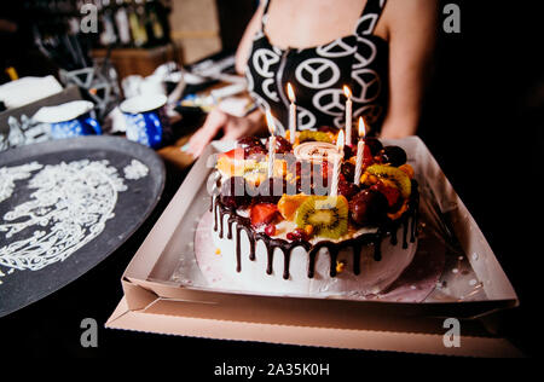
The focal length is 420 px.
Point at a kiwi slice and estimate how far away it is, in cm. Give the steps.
Pixel: (324, 215)
Edges: (296, 212), (347, 219)
Apparent size = √((347 − 296)² + (219 − 212)²) = 51 px
Physical size ≈ 4.8 cm
Distance from the camera = focal length × physical size / apparent size = 420 × 4.8 / 51 = 39.5 cm
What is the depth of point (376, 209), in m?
0.39
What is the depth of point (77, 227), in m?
0.47
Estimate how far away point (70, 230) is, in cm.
46.9
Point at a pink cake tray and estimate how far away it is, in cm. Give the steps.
Pixel: (324, 318)
Edges: (125, 278), (513, 289)
Apparent size = √((513 − 125)² + (289 − 278)²) = 388 px
Physical size ≈ 35.2 cm
Distance from the camera = focal length × physical size / apparent size = 420 × 35.2 / 388 = 38.1 cm
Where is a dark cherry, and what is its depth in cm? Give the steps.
Pixel: (368, 208)
Edges: (349, 213), (387, 203)
Apparent size = √((387 − 349)² + (213 − 203)²) = 39 px
Physical size ≈ 3.6 cm
Distance from the camera = focal length × physical size / apparent size = 420 × 3.6 / 39 = 38.8 cm
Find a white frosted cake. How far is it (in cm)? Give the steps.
Pixel: (311, 218)
Edges: (212, 225), (415, 213)
Apparent size = √((415 − 212)² + (225 − 213)²) = 203 px
Physical size ≈ 20.4 cm
Distance from the camera = focal length × physical size / apparent size = 420 × 20.4 / 203 = 42.2 cm
